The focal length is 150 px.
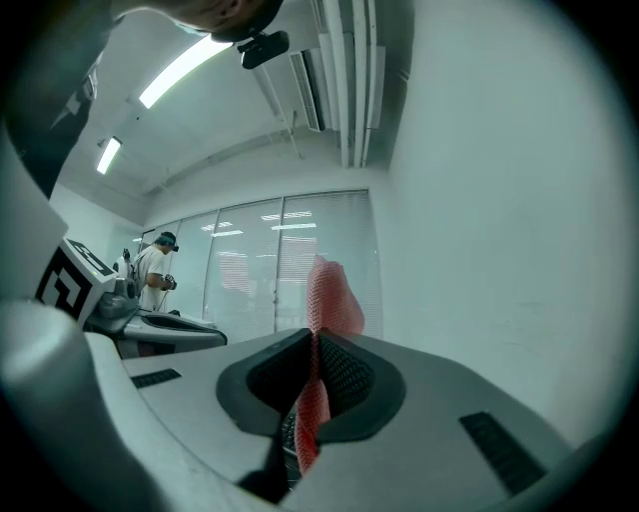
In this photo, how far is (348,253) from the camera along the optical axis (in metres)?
1.57

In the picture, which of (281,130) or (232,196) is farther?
(232,196)

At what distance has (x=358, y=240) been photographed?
5.200 feet

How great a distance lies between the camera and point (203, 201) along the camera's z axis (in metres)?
2.20

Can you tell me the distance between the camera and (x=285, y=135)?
6.840ft

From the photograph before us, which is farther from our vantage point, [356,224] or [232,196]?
[232,196]

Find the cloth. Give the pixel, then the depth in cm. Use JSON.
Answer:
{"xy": [329, 293], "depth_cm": 11.9}

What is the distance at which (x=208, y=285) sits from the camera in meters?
1.76

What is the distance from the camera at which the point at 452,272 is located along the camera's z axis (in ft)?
2.14

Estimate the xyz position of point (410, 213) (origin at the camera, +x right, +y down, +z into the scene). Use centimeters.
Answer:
(80.6, -35.8, 118.1)

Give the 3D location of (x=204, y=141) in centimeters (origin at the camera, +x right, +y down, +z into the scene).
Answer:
(-190.8, -187.4, 178.6)

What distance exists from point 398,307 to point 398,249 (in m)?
0.58

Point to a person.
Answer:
(158, 265)

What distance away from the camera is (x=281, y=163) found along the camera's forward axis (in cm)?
206.6

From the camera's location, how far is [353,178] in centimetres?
177.5

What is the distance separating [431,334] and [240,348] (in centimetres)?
114.9

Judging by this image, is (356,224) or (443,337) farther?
(356,224)

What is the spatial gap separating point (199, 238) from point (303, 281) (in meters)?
1.87

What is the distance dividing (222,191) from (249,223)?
956 mm
